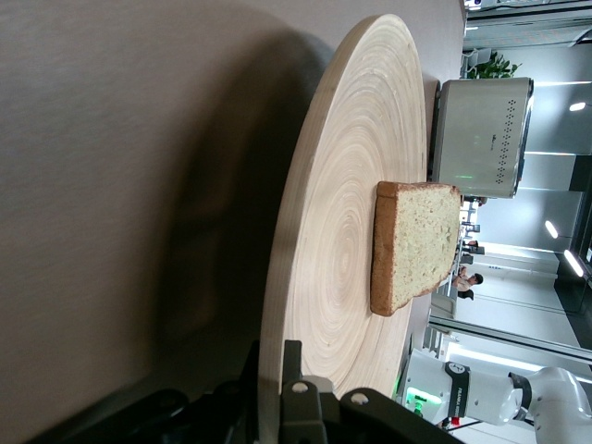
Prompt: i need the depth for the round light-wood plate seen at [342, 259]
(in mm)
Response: 251

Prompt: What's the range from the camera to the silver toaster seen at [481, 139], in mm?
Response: 722

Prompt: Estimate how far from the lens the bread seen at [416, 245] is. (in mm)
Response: 322

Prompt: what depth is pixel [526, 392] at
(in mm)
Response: 799

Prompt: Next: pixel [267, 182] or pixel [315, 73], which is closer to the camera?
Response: pixel [267, 182]

